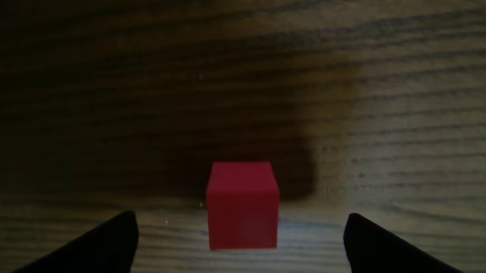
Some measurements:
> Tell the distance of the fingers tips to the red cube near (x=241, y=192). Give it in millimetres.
The fingertips are 20 millimetres from the red cube near (x=241, y=192).
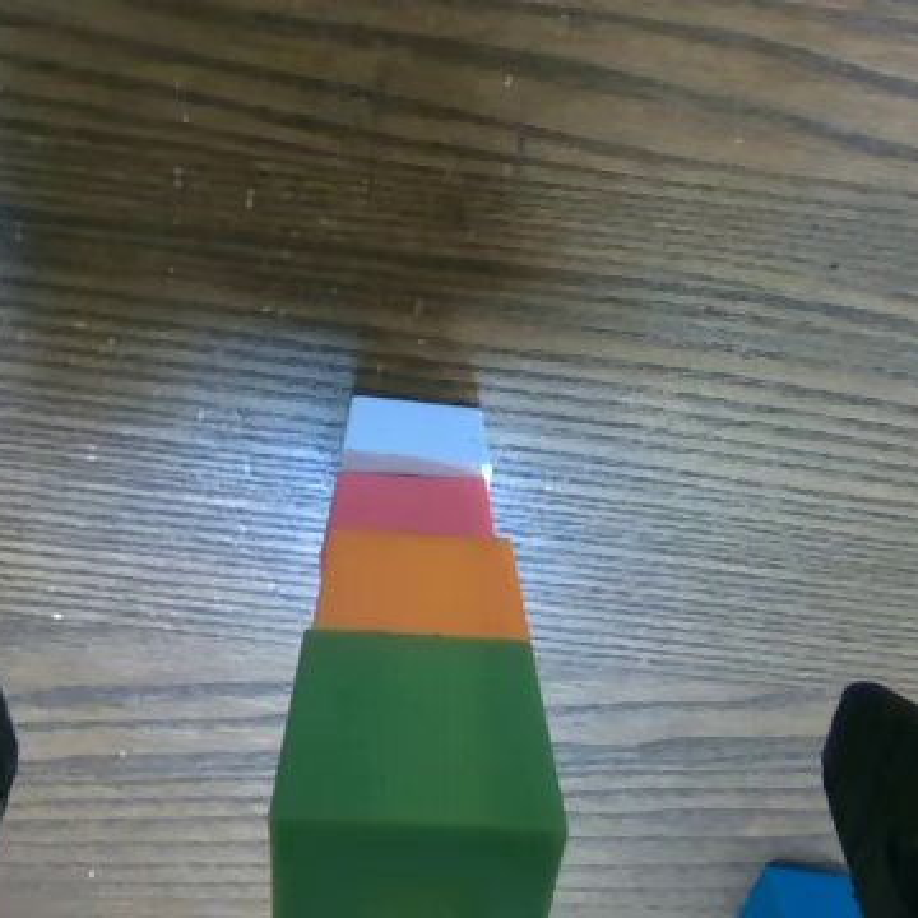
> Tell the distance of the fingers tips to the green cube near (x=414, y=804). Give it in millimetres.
The fingertips are 22 millimetres from the green cube near (x=414, y=804).
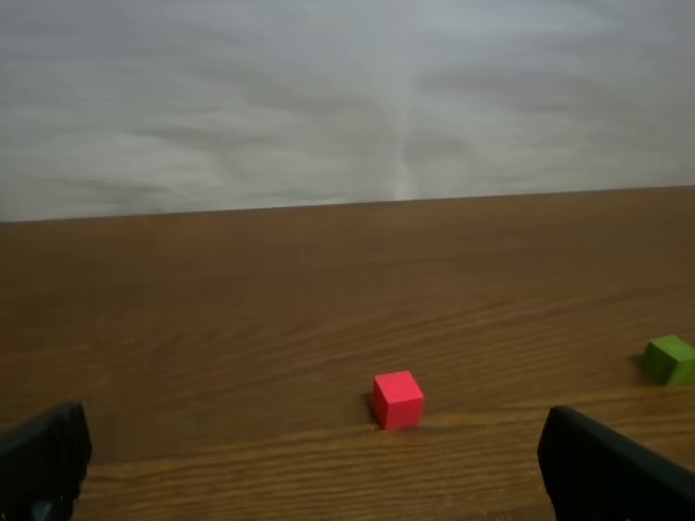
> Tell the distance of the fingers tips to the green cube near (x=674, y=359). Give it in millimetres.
The fingertips are 377 millimetres from the green cube near (x=674, y=359).
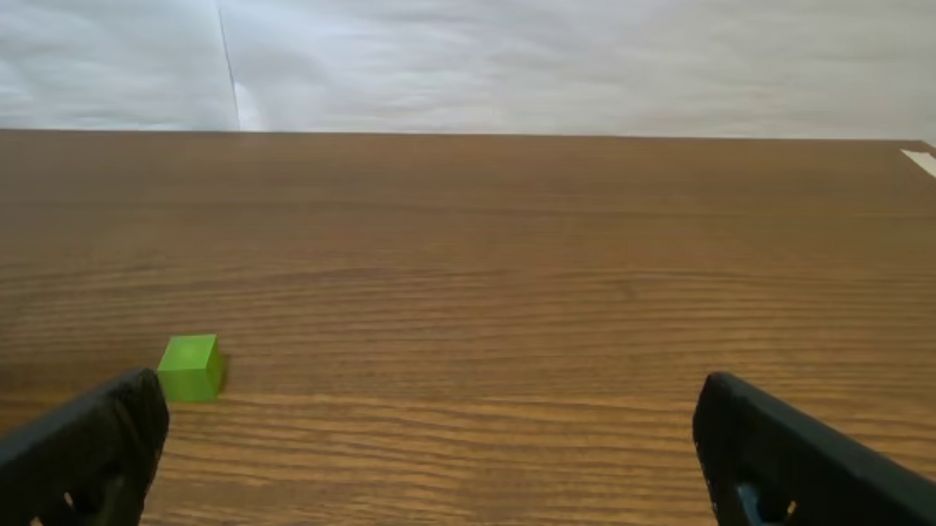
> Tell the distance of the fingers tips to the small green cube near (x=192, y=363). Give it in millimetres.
The fingertips are 243 millimetres from the small green cube near (x=192, y=363).
